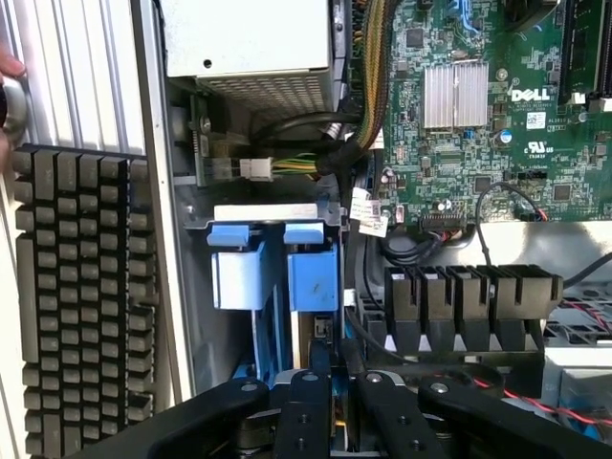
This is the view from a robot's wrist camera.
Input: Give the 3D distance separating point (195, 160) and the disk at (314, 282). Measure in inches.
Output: 3.1 inches
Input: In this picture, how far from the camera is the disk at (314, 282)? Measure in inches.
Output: 6.5 inches
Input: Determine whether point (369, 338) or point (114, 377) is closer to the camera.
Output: Point (369, 338)
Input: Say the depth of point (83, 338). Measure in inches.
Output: 12.8 inches
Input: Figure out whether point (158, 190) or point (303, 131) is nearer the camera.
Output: Point (158, 190)
